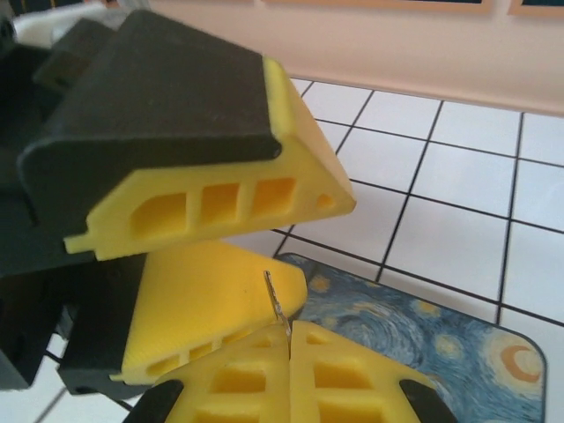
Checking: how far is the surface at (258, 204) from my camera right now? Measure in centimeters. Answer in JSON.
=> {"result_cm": 7.4}
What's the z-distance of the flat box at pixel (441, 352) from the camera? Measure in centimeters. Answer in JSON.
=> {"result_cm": 19.8}
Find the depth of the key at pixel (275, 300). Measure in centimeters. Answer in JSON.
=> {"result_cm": 11.5}
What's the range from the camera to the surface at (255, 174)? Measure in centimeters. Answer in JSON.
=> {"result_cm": 6.3}
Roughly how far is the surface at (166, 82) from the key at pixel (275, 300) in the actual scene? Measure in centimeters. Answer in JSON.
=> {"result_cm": 7.7}
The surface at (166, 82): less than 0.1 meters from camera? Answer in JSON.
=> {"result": true}
